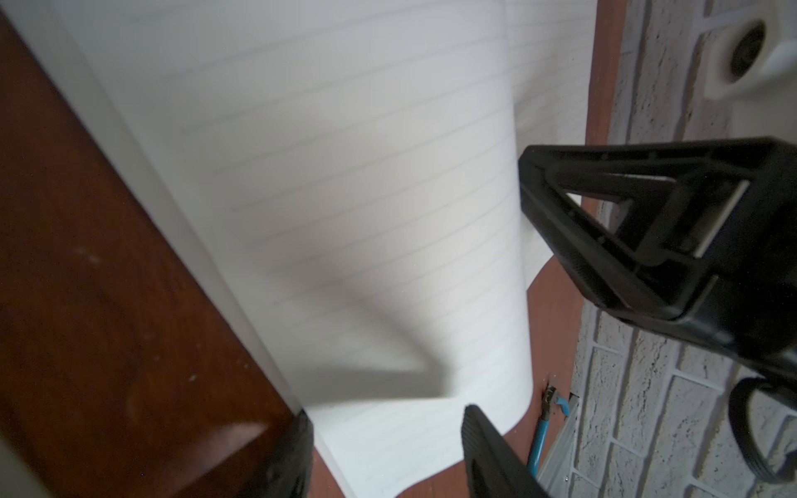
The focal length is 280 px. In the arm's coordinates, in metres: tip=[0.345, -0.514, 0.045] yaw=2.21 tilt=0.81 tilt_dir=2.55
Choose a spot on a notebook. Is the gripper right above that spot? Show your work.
Notebook: at (322, 130)
Where the gripper would land: (358, 382)
Offset right in the image: about -0.021 m
Offset up in the image: about 0.082 m
Image right, in the arm's axes = (cos(yaw), sin(yaw)) = (cos(2.21), sin(2.21)) = (-0.597, 0.803)
Image up, in the arm's axes = (-sin(yaw), cos(yaw)) = (-0.803, -0.597)
Move = offset right * image right + offset up * image up = -0.021 * (-0.597, 0.803) + 0.082 * (-0.803, -0.597) = (-0.053, -0.066) m
Target = tip + move = (0.345, -0.514) + (-0.053, -0.066) = (0.292, -0.580) m
Distance to move = sqrt((-0.053)^2 + (-0.066)^2) = 0.085 m
Lined up (within 0.02 m)? 0.085 >= 0.02, so no
